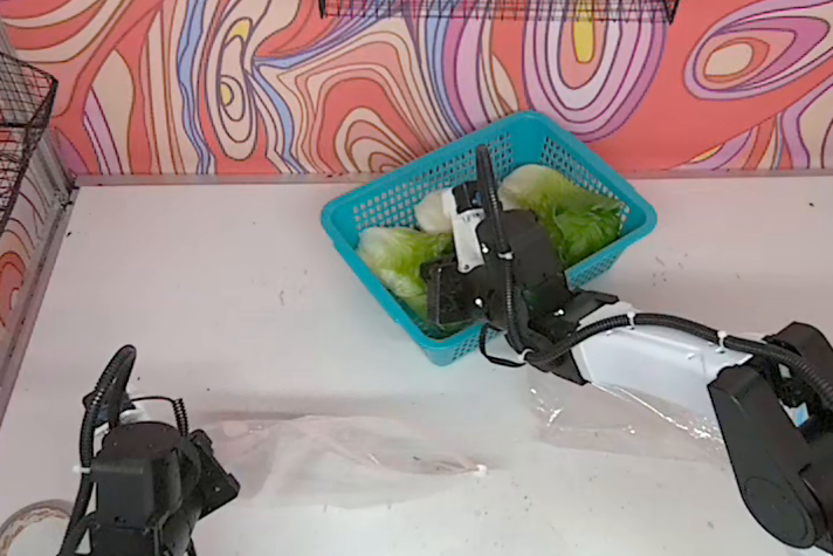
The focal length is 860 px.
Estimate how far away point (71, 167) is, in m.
1.244
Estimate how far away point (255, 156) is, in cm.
123.5
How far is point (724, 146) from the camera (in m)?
1.236
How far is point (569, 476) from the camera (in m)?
0.936
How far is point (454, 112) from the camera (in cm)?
118.6
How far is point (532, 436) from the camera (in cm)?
95.7
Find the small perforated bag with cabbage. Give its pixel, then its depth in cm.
(338, 459), 75.6 cm
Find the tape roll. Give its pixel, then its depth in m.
(20, 513), 0.887 m
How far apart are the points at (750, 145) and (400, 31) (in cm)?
53.6
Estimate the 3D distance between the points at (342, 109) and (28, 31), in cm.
40.1
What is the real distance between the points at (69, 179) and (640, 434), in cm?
87.2
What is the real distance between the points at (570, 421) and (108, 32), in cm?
74.0
